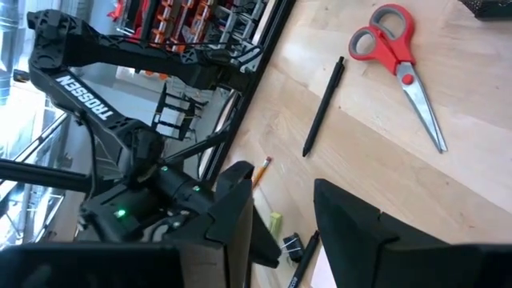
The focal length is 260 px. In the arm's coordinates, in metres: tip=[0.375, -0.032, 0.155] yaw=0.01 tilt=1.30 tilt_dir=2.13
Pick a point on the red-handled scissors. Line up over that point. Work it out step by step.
Red-handled scissors: at (390, 52)
Where the gripper would land: (487, 238)
Gap right in the image ~ 0.001 m
Gap up in the image ~ 0.189 m
Image right, in the arm's axes = (cos(yaw), sin(yaw)) = (cos(0.01), sin(0.01)) = (1.000, 0.010)
Image up, in the arm's axes = (-sin(yaw), cos(yaw)) = (-0.010, 1.000)
Move = gap right * image right + gap up * image up = 0.001 * (1.000, 0.010) + 0.189 * (-0.010, 1.000) = (-0.001, 0.189) m
Goal = tip + move = (0.375, -0.032) + (-0.001, 0.189) = (0.374, 0.157) m
Length of the move = sqrt((-0.001)**2 + 0.189**2) = 0.189 m
Lined up to begin with (within 0.02 m)? 0.189 >= 0.02, so no
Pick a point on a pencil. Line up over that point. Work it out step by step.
Pencil: at (262, 169)
Where the gripper would land: (487, 238)
Gap right in the image ~ -0.279 m
Gap up in the image ~ 0.188 m
Image right, in the arm's axes = (cos(yaw), sin(yaw)) = (cos(0.01), sin(0.01)) = (1.000, 0.010)
Image up, in the arm's axes = (-sin(yaw), cos(yaw)) = (-0.010, 1.000)
Move = gap right * image right + gap up * image up = -0.279 * (1.000, 0.010) + 0.188 * (-0.010, 1.000) = (-0.281, 0.185) m
Goal = tip + move = (0.375, -0.032) + (-0.281, 0.185) = (0.094, 0.153) m
Length of the move = sqrt((-0.281)**2 + 0.185**2) = 0.336 m
Lined up to begin with (within 0.02 m)? 0.336 >= 0.02, so no
